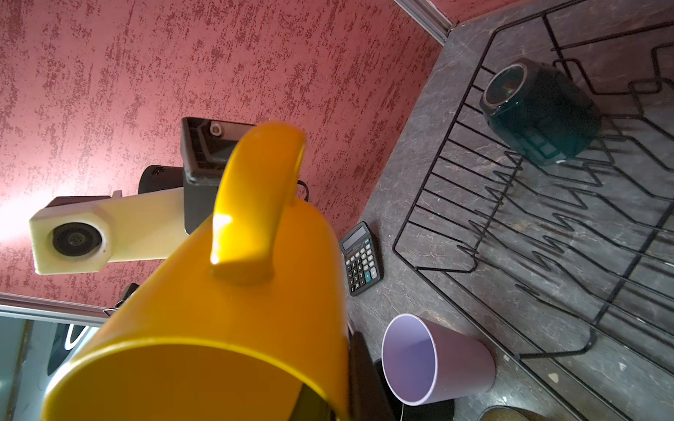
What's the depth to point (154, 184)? 0.218 m
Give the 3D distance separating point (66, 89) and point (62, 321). 0.525 m
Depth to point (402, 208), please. 0.579 m
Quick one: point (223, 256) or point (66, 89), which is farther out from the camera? Point (66, 89)
